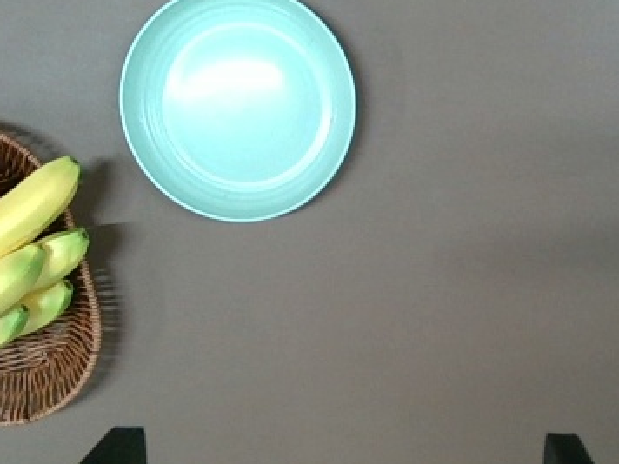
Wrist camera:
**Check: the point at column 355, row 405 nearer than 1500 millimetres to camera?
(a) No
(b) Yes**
b

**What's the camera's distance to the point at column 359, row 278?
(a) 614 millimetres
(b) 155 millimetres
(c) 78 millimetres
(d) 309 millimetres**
a

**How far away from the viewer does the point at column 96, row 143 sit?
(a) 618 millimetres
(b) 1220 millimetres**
a

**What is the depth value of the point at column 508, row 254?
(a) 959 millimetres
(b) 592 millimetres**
b

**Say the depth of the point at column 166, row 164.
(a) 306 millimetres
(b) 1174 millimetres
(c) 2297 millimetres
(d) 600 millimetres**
d

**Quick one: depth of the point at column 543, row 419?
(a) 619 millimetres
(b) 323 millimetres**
a

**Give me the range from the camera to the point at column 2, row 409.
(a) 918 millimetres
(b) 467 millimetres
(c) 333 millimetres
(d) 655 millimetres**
d

